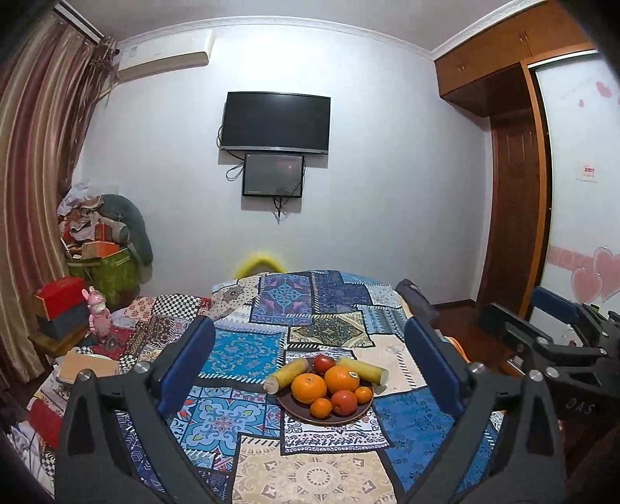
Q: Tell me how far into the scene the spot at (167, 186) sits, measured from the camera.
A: Roughly 144.3 centimeters.
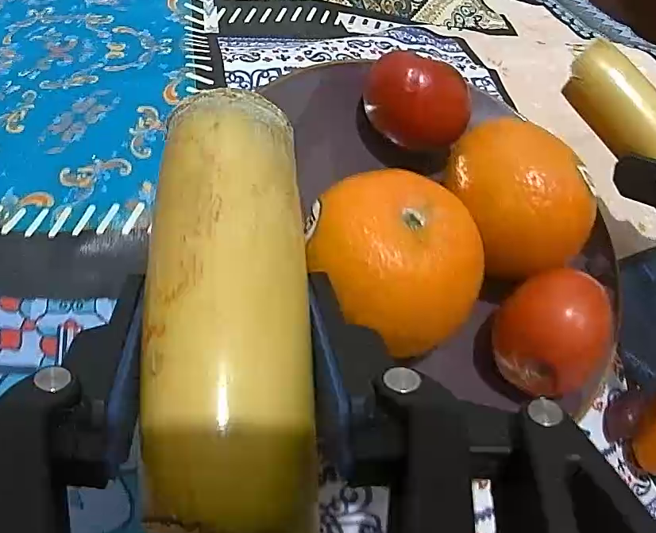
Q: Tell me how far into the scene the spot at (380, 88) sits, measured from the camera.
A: Roughly 19.8 centimeters.
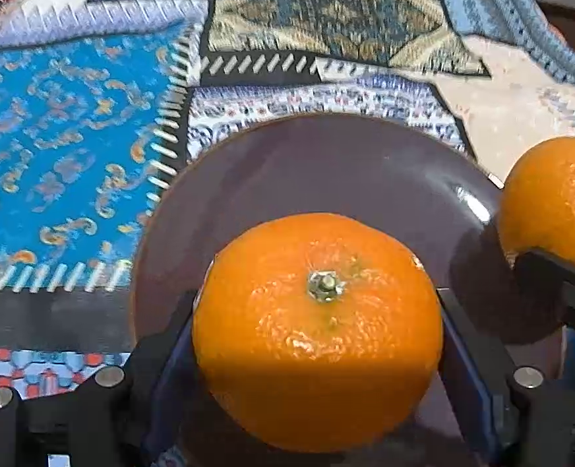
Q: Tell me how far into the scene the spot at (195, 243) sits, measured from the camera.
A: Roughly 16.9 centimeters.
